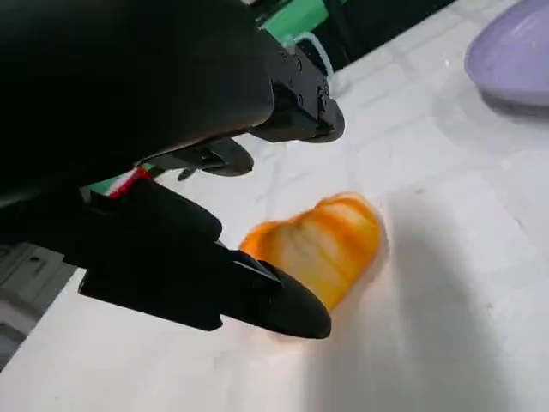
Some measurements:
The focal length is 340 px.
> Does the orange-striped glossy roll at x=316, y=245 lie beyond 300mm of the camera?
no
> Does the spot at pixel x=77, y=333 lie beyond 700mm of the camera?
no
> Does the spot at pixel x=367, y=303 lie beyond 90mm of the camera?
yes
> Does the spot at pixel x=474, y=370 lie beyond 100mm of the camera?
yes
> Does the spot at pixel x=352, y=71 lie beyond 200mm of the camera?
yes
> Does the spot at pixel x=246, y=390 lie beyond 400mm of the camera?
no
